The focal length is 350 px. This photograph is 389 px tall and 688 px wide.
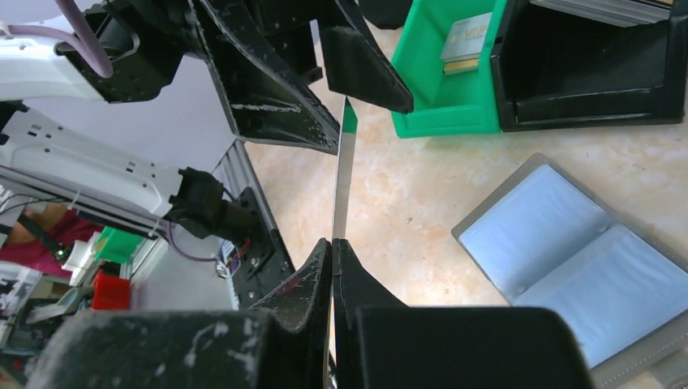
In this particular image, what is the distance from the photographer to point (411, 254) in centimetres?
36.5

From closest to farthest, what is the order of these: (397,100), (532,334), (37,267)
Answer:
(532,334), (397,100), (37,267)

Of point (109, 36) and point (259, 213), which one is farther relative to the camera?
point (259, 213)

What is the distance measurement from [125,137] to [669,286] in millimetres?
864

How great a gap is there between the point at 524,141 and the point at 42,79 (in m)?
0.442

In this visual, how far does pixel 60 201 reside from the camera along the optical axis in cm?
71.9

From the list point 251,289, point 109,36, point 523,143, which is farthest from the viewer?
point 251,289

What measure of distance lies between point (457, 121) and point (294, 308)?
12.11 inches

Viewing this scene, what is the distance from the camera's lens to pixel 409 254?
367mm

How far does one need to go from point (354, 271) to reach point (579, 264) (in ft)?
0.730

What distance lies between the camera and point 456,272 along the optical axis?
322 mm

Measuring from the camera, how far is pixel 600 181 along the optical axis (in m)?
0.270

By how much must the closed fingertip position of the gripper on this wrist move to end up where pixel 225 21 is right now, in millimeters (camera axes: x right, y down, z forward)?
(-56, -109, 27)

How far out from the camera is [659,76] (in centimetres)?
26.5

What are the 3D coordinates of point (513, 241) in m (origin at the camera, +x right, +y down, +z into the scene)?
(0.137, 0.036, 0.282)

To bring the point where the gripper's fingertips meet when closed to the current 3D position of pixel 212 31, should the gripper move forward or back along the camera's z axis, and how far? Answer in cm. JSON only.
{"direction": "forward", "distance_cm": 3.7}

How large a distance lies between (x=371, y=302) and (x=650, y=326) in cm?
22.8

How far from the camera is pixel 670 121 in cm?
23.2

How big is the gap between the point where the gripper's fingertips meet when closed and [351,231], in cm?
29.5

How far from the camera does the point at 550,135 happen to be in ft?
1.023

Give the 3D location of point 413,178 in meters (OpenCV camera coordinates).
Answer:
(0.080, -0.021, 0.405)

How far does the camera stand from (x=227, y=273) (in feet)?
1.994

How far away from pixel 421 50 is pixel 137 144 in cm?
64.3

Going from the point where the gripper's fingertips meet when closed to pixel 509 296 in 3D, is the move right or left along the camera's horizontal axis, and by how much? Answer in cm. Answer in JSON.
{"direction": "right", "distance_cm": 13.3}

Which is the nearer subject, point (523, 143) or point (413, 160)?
point (523, 143)

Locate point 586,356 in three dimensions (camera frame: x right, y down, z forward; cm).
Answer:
(15.7, 10.4, 22.5)

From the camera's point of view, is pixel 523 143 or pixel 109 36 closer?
pixel 109 36
